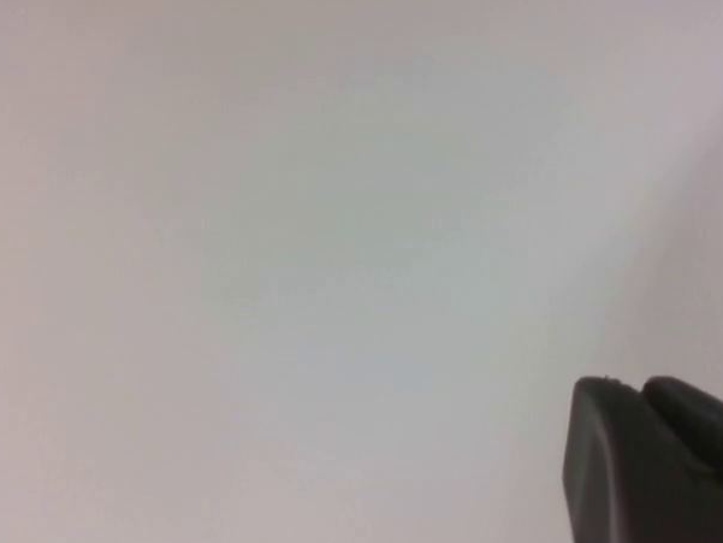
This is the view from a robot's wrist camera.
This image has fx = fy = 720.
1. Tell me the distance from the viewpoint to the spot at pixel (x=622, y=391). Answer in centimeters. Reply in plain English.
The range from the camera to the spot at pixel (x=622, y=391) is 10.4 centimeters.
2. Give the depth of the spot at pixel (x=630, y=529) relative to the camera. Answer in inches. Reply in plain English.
In camera coordinates, the spot at pixel (x=630, y=529) has a depth of 2.5 inches.
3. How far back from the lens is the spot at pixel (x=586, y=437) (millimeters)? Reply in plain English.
From the viewpoint of this photo, the spot at pixel (x=586, y=437) is 93 millimeters away.
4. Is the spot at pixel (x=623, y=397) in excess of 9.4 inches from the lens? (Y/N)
N.
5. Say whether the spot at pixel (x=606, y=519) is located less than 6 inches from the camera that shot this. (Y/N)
Y.
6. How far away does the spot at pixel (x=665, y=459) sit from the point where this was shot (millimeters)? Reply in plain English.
Along the camera's viewing axis, the spot at pixel (x=665, y=459) is 83 millimeters out.
